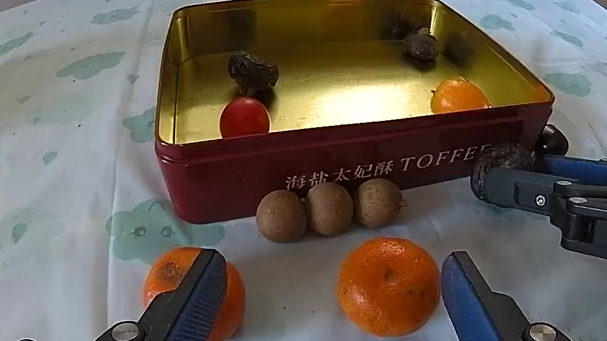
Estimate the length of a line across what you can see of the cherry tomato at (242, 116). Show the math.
True size ≈ 2.9 cm
Endpoints: (220, 119), (268, 113)
Size in the image = √((268 - 220)² + (119 - 113)²) = 48 px
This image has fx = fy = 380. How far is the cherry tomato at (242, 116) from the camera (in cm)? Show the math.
Depth = focal length × true size / size in the image = 380 × 2.9 / 48 = 23.0 cm
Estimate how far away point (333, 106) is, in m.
0.27
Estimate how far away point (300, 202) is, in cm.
18.1
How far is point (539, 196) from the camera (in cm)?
15.8
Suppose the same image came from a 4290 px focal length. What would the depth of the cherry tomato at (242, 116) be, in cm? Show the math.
Depth = focal length × true size / size in the image = 4290 × 2.9 / 48 = 259.2 cm
